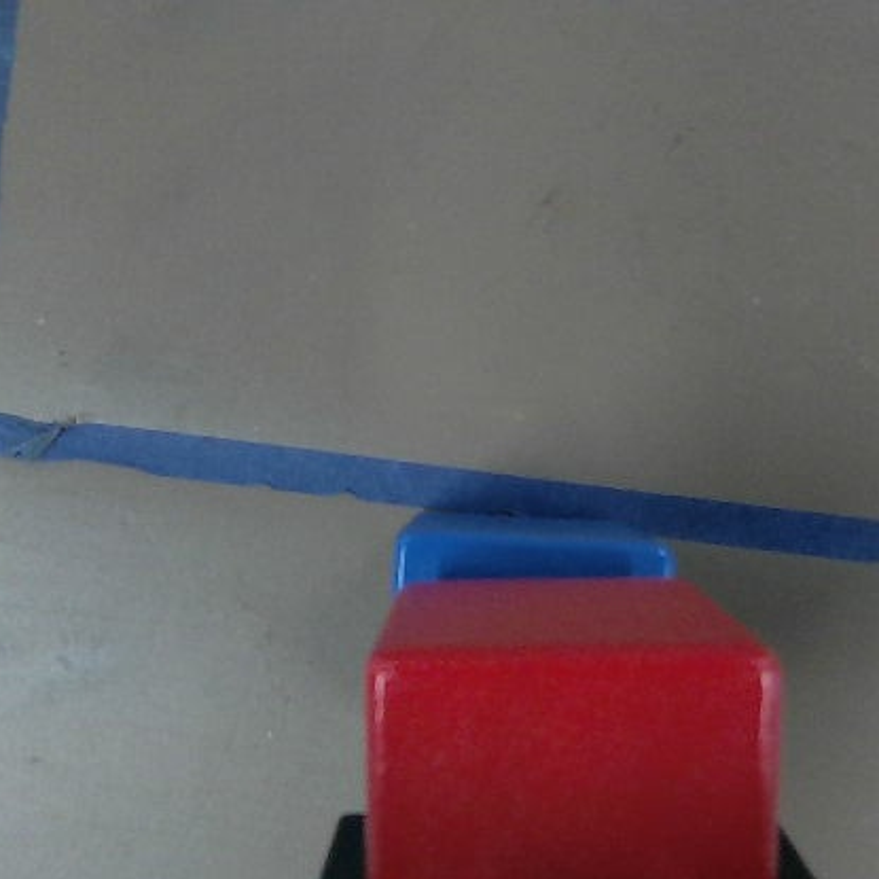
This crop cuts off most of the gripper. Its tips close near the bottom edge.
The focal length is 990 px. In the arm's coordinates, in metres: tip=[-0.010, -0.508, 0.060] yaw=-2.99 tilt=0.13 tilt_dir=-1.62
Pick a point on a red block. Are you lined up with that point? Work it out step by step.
Red block: at (570, 784)
Spot straight below the gripper: (551, 863)
Gap right in the picture: about -0.001 m
Gap up in the picture: about 0.024 m
Picture right, in the arm's axes = (cos(yaw), sin(yaw)) = (cos(-2.99), sin(-2.99)) = (-0.989, -0.151)
Picture up, in the arm's axes = (-sin(yaw), cos(yaw)) = (0.151, -0.989)
Move = gap right * picture right + gap up * picture up = -0.001 * (-0.989, -0.151) + 0.024 * (0.151, -0.989) = (0.005, -0.024) m
New position = tip + move = (-0.010, -0.508) + (0.005, -0.024) = (-0.005, -0.532) m
Distance to move = sqrt(0.005^2 + (-0.024)^2) = 0.025 m
Lined up (within 0.02 m)? 0.025 >= 0.02, so no
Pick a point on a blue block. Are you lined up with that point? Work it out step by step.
Blue block: at (530, 551)
Spot straight below the gripper: (551, 863)
Gap right in the picture: about -0.001 m
Gap up in the picture: about 0.050 m
Picture right, in the arm's axes = (cos(yaw), sin(yaw)) = (cos(-2.99), sin(-2.99)) = (-0.989, -0.151)
Picture up, in the arm's axes = (-sin(yaw), cos(yaw)) = (0.151, -0.989)
Move = gap right * picture right + gap up * picture up = -0.001 * (-0.989, -0.151) + 0.050 * (0.151, -0.989) = (0.009, -0.049) m
New position = tip + move = (-0.010, -0.508) + (0.009, -0.049) = (-0.001, -0.557) m
Distance to move = sqrt(0.009^2 + (-0.049)^2) = 0.050 m
Lined up (within 0.02 m)? 0.050 >= 0.02, so no
